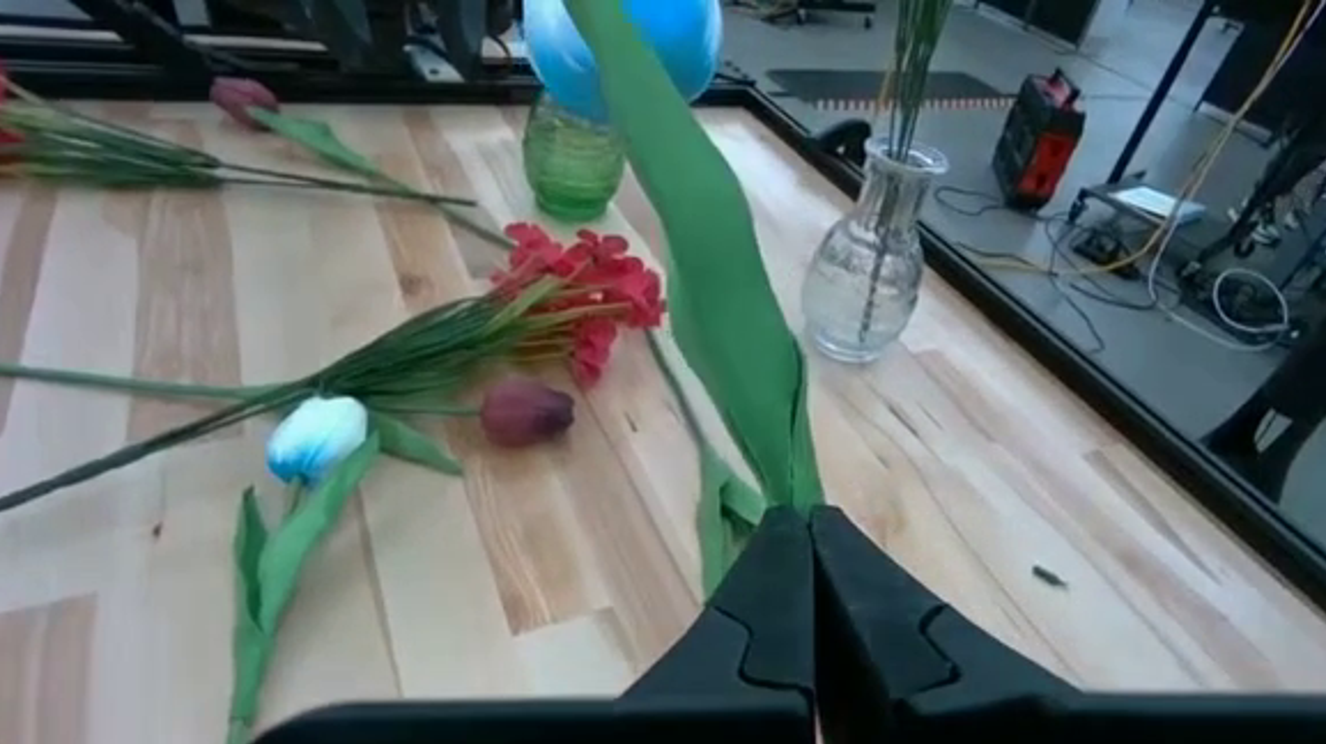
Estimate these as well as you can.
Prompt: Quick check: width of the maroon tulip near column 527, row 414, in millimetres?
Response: ~45 mm.

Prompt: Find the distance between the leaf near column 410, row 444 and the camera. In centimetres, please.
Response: ~36.3 cm.

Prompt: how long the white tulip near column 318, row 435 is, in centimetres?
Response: ~4.6 cm.

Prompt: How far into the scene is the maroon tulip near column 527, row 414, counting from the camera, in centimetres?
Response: ~37.3 cm.

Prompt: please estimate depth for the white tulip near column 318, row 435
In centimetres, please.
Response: ~32.5 cm.

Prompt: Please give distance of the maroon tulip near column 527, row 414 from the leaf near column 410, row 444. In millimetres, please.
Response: ~58 mm.

